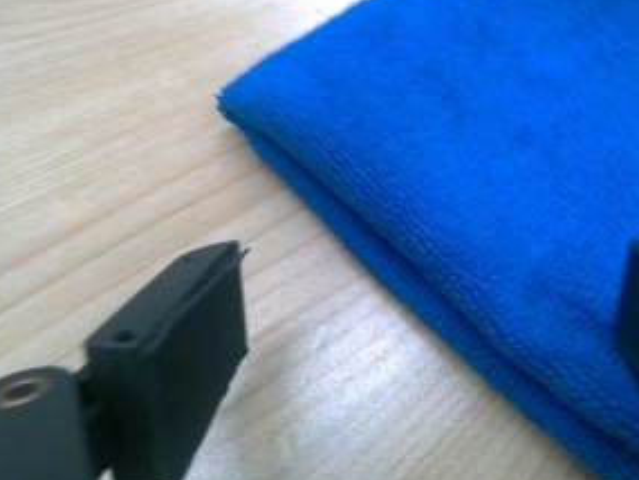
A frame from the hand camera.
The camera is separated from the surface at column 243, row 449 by 0.11 metres.
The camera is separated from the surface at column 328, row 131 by 0.12 metres.
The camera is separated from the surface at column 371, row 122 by 0.13 metres.
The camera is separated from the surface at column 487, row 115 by 0.13 metres.
